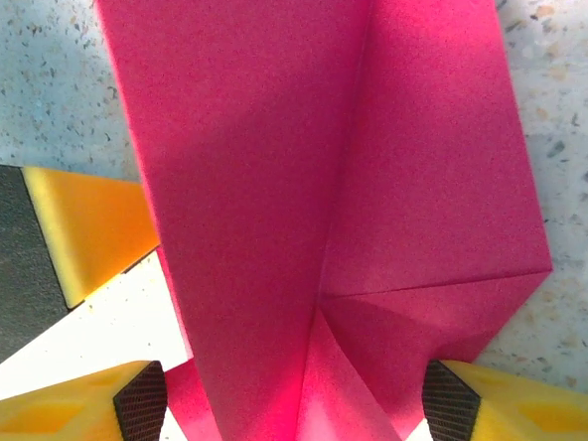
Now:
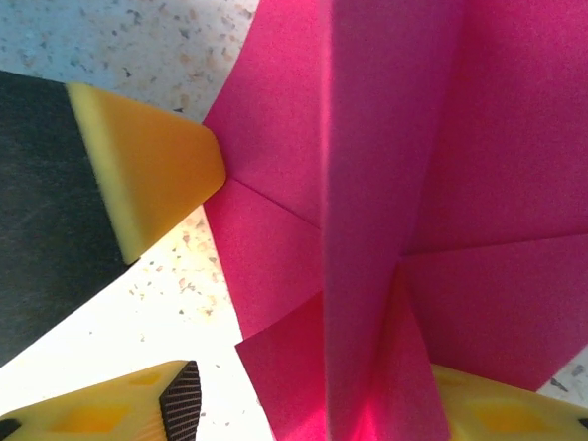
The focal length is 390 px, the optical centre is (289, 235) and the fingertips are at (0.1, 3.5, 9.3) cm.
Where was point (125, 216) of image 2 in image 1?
[68, 268]
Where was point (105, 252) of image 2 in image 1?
[52, 298]
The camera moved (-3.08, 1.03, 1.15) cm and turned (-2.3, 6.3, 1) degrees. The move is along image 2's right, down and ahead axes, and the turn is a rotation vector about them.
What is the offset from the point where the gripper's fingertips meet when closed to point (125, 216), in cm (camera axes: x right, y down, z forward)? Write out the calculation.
In image 1: (68, 268)
Lens distortion: small
With the camera's turn undone = (68, 268) rotated by (2.3, -6.3, -1) degrees = (9, 259)
Disparity in x = 9 − 125 = -116 px
Pixels from centre = 9 − 289 = -280 px
Depth = (focal length × move right − pixels from centre × move ahead) / disparity = (390 × (-3.08) − (-280) × 1.15) / (-116) = (-1201.2 − (-322)) / (-116) = -879.2 / (-116) = 7.6 cm
Right of the camera = (x − centre x) × depth / focal length = (125 − 289) × 7.6 / 390 = -3.2 cm
Down from the camera = (y − centre y) × depth / focal length = (216 − 235) × 7.6 / 390 = -0.4 cm
From the fingertips = (right, down, depth) − fingertips = (-3.2, -0.4, 7.6) − (0.1, 3.5, 9.3) = (-3.3, -3.9, -1.7) cm
Would closing now pinch that exact spot? no
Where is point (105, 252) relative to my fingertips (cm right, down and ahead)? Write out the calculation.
In image 1: (52, 298)
Lens distortion: small
With the camera's turn undone = (52, 298) rotated by (2.3, -6.3, -1) degrees = (-8, 291)
Disparity in x = -8 − 105 = -113 px
Pixels from centre = -8 − 289 = -297 px
Depth = (focal length × move right − pixels from centre × move ahead) / disparity = (390 × (-3.08) − (-297) × 1.15) / (-113) = (-1201.2 − (-341.55)) / (-113) = -859.65 / (-113) = 7.6 cm
Right of the camera = (x − centre x) × depth / focal length = (105 − 289) × 7.6 / 390 = -3.6 cm
Down from the camera = (y − centre y) × depth / focal length = (252 − 235) × 7.6 / 390 = 0.3 cm
From the fingertips = (right, down, depth) − fingertips = (-3.6, 0.3, 7.6) − (0.1, 3.5, 9.3) = (-3.7, -3.2, -1.7) cm
Would closing now pinch that exact spot? no
